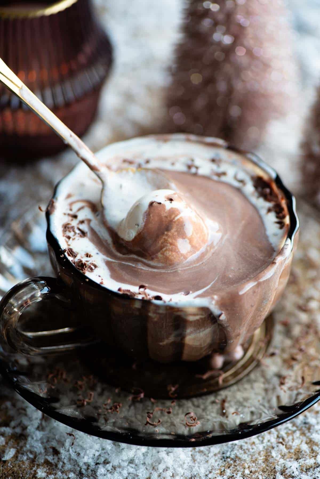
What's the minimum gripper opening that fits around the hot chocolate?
83 mm
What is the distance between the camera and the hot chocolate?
254 mm
